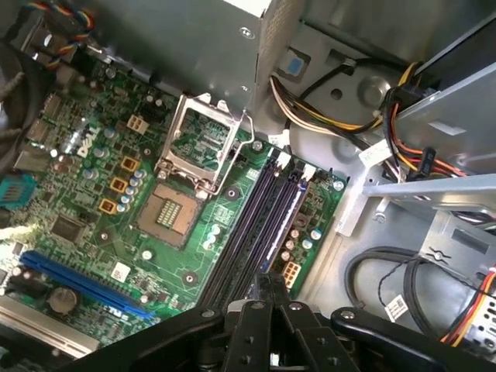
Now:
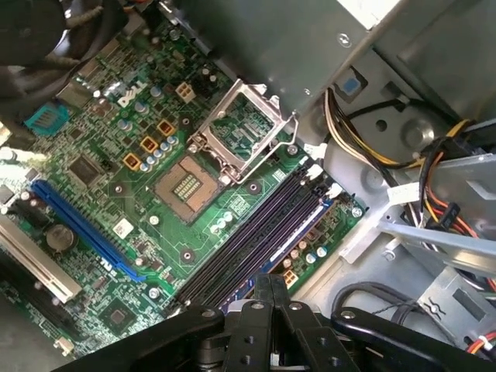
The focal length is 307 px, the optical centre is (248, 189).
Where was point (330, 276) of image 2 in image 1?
[333, 254]
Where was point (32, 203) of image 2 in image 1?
[26, 276]
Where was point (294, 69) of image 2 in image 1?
[224, 71]
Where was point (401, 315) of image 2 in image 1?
[411, 271]
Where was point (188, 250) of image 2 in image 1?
[189, 273]
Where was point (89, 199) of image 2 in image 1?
[80, 255]
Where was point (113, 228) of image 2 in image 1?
[111, 274]
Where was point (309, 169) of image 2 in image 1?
[278, 159]
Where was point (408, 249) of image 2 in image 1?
[399, 205]
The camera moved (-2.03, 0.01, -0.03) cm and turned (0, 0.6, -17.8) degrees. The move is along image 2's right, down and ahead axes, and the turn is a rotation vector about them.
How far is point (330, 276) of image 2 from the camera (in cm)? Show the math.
In image 1: (333, 254)
Lens distortion: small
Corrected for the turn = (333, 254) rotated by (0, -0.6, 17.8) degrees = (306, 276)
Shift in x = 306 - 330 = -24 px
Pixels from centre = 306 - 248 = 58 px
Depth = (focal length * move right - pixels from centre * move ahead) / shift = (307 * (-2.03) - 58 * (-0.03)) / (-24) = (-623.21 - (-1.74)) / (-24) = -621.47 / (-24) = 25.9 cm
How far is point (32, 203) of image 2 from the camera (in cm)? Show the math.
In image 1: (26, 276)
Lens distortion: small
Corrected for the turn = (26, 276) rotated by (0, -0.6, 17.8) degrees = (5, 204)
Shift in x = 5 - 32 = -27 px
Pixels from centre = 5 - 248 = -243 px
Depth = (focal length * move right - pixels from centre * move ahead) / shift = (307 * (-2.03) - (-243) * (-0.03)) / (-27) = (-623.21 - 7.29) / (-27) = -630.5 / (-27) = 23.4 cm
